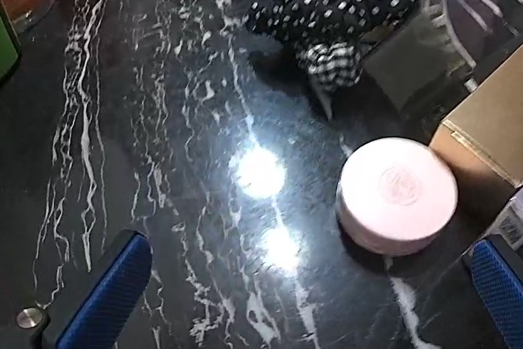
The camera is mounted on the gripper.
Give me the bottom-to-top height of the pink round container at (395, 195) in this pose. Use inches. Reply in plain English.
It's 0.9 inches tall.

